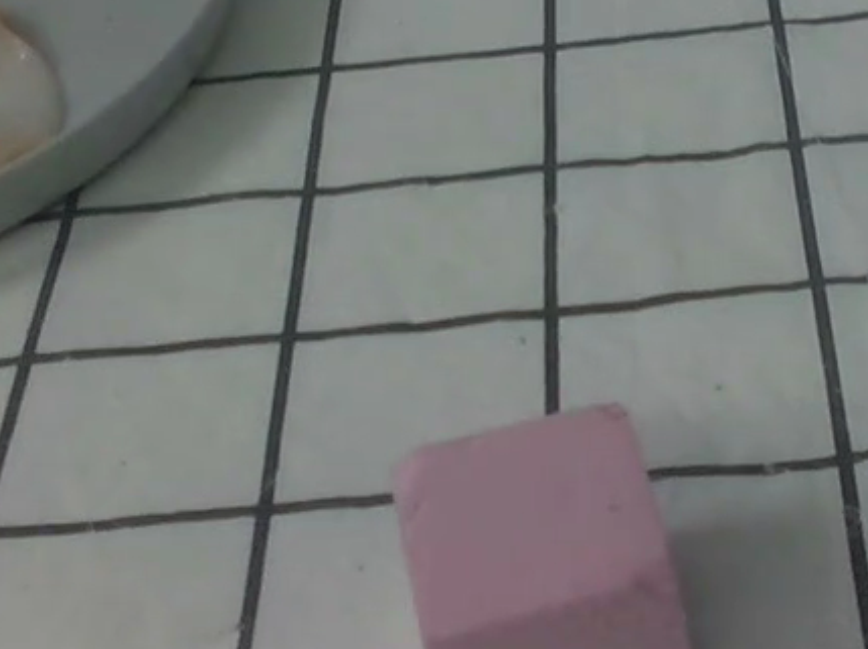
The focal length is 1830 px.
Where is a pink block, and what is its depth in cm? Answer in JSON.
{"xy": [525, 504], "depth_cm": 25.3}
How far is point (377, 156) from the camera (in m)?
0.37
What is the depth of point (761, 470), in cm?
29.8
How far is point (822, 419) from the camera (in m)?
0.30
